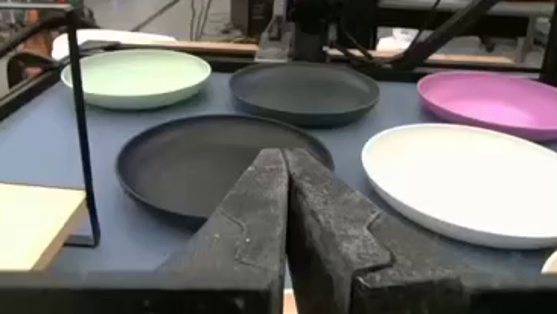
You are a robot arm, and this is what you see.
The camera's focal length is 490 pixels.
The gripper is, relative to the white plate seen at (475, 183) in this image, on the left.
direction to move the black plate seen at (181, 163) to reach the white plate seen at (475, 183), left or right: right
